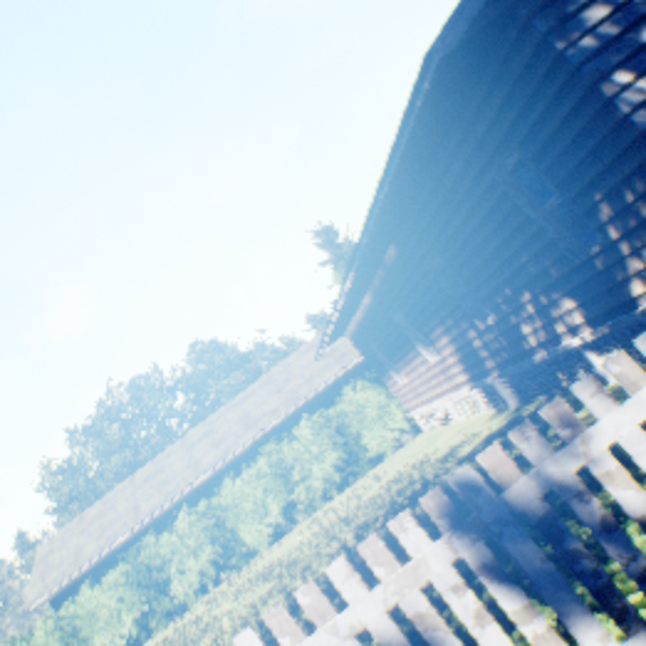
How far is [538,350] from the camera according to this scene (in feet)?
49.2

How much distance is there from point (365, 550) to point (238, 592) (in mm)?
18841

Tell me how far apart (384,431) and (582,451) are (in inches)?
1010

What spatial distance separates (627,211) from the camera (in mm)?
9953

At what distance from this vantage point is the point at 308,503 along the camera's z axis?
28811 millimetres

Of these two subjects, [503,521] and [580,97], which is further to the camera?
[580,97]

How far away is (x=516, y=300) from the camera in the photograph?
14281 mm

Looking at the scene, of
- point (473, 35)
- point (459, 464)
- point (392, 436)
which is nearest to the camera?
point (473, 35)

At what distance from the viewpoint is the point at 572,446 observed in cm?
416

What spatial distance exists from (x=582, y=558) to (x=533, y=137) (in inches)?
285

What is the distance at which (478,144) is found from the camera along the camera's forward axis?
1160 cm

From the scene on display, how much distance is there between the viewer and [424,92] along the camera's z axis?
8.92 metres

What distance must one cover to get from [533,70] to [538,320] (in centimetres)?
550

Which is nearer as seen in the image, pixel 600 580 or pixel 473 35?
pixel 600 580

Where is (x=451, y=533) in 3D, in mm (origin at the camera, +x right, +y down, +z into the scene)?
(561, 1005, 4044)

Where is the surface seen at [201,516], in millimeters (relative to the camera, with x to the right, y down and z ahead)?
(-4763, 7279, 29699)

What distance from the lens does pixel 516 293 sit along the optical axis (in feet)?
46.2

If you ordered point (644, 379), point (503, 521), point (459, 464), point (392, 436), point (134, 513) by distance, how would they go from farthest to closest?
point (134, 513) → point (392, 436) → point (459, 464) → point (644, 379) → point (503, 521)

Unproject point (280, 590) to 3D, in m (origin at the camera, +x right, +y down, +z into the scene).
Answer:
(-1.00, 5.40, 16.31)

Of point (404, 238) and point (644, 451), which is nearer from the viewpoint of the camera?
point (644, 451)

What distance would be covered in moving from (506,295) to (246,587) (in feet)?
35.7

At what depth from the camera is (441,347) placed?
779 inches

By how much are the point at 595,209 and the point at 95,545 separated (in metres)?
26.1
